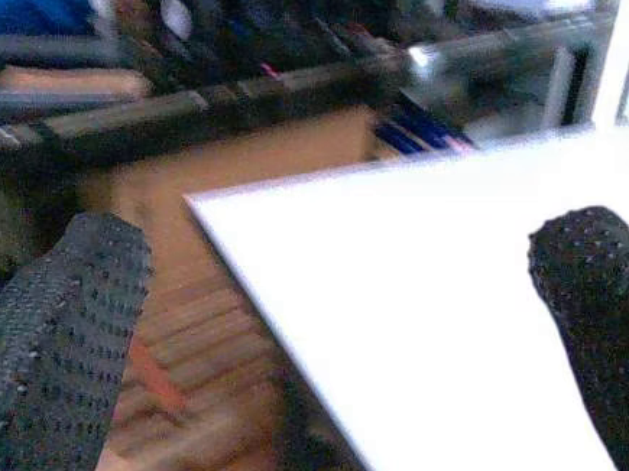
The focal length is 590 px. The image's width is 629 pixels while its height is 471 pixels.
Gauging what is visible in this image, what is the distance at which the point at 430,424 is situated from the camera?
0.787 feet

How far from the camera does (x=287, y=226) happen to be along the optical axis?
0.38m

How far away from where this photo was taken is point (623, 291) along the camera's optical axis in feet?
0.26

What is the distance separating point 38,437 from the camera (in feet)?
0.21

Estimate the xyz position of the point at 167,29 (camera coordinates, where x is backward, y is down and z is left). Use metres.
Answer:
(-0.793, -0.287, 0.206)

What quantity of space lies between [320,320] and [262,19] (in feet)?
2.45

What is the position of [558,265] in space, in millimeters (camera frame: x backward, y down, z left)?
(-94, 5, -39)

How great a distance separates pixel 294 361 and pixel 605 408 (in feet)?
0.65

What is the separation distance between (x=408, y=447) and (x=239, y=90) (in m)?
0.57

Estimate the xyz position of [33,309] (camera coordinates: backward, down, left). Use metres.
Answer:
(-0.066, 0.008, 0.032)

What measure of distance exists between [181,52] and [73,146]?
25.8cm

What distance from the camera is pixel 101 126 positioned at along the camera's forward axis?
0.61 meters

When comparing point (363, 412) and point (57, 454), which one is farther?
point (363, 412)

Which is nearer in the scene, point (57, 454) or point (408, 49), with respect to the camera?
point (57, 454)

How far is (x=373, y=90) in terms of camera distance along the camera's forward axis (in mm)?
871

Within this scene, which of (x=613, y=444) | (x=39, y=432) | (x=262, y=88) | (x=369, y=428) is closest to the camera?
(x=39, y=432)

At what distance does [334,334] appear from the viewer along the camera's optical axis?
0.29 metres

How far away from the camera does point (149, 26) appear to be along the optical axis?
0.81 metres

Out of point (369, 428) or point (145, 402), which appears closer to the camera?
point (369, 428)

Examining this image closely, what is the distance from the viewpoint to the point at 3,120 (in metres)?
0.57

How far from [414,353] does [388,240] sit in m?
0.10

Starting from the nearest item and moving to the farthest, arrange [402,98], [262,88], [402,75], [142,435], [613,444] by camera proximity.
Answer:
1. [613,444]
2. [142,435]
3. [262,88]
4. [402,75]
5. [402,98]

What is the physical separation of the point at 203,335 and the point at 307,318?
0.38 m
